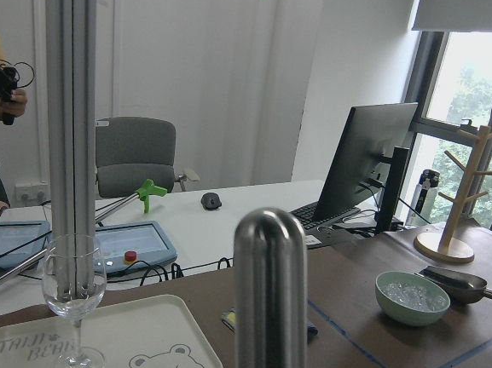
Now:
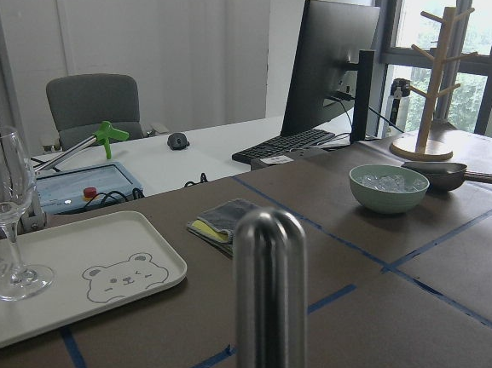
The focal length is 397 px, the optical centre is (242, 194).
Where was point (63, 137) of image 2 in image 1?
[101, 174]
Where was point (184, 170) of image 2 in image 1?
[216, 236]
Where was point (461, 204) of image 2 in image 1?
[478, 320]
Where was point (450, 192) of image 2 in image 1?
[469, 306]
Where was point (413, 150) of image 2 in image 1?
[436, 249]
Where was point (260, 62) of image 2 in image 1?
[294, 121]
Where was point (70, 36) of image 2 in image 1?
[119, 78]
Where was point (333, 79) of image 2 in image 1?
[367, 168]
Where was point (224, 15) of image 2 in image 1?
[264, 73]
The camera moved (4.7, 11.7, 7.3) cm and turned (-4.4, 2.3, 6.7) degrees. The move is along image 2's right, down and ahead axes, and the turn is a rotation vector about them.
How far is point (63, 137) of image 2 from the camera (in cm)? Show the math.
Match in image 1: (101, 174)
Lens distortion: small
Corrected for the turn = (101, 174) rotated by (4.4, -2.3, -6.7) degrees = (79, 161)
Disparity in y = 161 - 137 = 24 px
Pixels from centre = 161 - 194 = -33 px
Depth = (focal length * move down - pixels from centre * move ahead) / disparity = (397 * 11.7 - (-33) * 7.3) / 24 = (4644.9 - (-240.9)) / 24 = 4885.8 / 24 = 203.6 cm
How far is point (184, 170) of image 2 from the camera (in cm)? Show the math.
Match in image 1: (216, 236)
Lens distortion: small
Corrected for the turn = (216, 236) rotated by (4.4, -2.3, -6.7) degrees = (203, 209)
Disparity in y = 209 - 170 = 39 px
Pixels from centre = 209 - 194 = 15 px
Depth = (focal length * move down - pixels from centre * move ahead) / disparity = (397 * 11.7 - 15 * 7.3) / 39 = (4644.9 - 109.5) / 39 = 4535.4 / 39 = 116.3 cm
